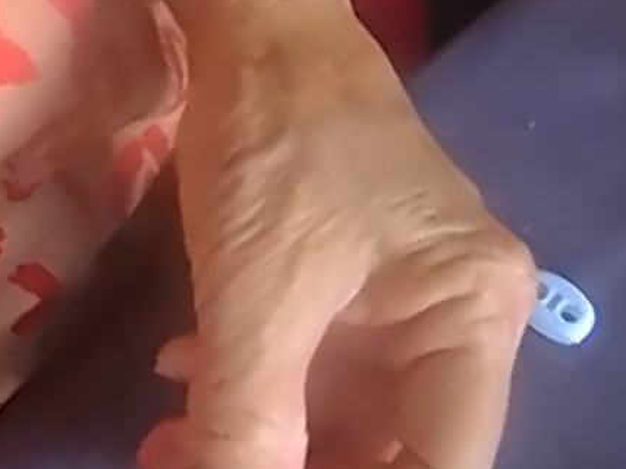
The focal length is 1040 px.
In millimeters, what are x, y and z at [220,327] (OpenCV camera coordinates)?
(-17, 17, 188)

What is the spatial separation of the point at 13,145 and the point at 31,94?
0.053 ft

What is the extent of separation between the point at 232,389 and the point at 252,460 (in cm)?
1.4

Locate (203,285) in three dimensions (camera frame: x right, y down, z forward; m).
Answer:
(-0.020, 0.009, 0.192)

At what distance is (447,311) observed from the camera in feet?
0.65

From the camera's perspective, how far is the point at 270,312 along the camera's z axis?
186mm

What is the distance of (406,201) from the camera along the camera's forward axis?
0.20m

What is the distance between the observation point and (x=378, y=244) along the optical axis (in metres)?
0.20

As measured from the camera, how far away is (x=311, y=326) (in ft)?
0.64

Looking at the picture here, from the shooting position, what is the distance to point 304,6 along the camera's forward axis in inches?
8.26

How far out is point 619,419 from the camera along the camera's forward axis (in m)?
0.26

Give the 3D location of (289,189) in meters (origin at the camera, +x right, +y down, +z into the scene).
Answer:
(-0.004, -0.008, 0.193)

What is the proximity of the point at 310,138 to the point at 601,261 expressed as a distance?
0.12 meters

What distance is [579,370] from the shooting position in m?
0.26

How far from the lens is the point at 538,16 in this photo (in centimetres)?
31.2

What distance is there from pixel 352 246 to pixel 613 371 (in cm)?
10.0
